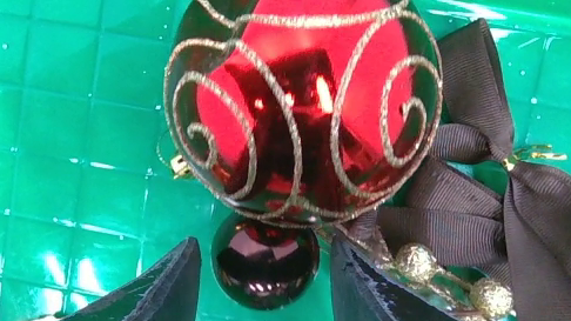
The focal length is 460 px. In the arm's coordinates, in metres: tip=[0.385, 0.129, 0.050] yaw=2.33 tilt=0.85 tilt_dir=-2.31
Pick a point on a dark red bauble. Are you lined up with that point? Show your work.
Dark red bauble: pixel (266, 265)
Where the gripper would land if lowered straight down: (265, 249)
Offset right in the picture ≈ 0.001 m
Offset up in the picture ≈ -0.002 m
Picture right, in the arm's axes = (cos(yaw), sin(yaw)) = (cos(2.33), sin(2.33)) = (-0.688, 0.725)
Picture up, in the arm's axes = (-sin(yaw), cos(yaw)) = (-0.725, -0.688)
Move = offset right · picture right + offset up · picture up = 0.001 · (-0.688, 0.725) + (-0.002) · (-0.725, -0.688) = (0.001, 0.002) m
Goal = tip + move = (0.385, 0.129) + (0.001, 0.002) = (0.386, 0.131) m
Distance to move = √(0.001² + 0.002²) = 0.002 m
Lined up (within 0.02 m)? 0.002 < 0.02, so yes
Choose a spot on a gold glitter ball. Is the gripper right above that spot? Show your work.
Gold glitter ball: pixel (490, 295)
Where the gripper would land if lowered straight down: (265, 249)
Offset right in the picture ≈ 0.072 m
Offset up in the picture ≈ -0.013 m
Picture right, in the arm's axes = (cos(yaw), sin(yaw)) = (cos(2.33), sin(2.33)) = (-0.688, 0.725)
Picture up, in the arm's axes = (-sin(yaw), cos(yaw)) = (-0.725, -0.688)
Move = offset right · picture right + offset up · picture up = 0.072 · (-0.688, 0.725) + (-0.013) · (-0.725, -0.688) = (-0.040, 0.061) m
Goal = tip + move = (0.385, 0.129) + (-0.040, 0.061) = (0.345, 0.190) m
Distance to move = √((-0.040)² + 0.061²) = 0.073 m
Lined up (within 0.02 m)? 0.073 ≥ 0.02, so no
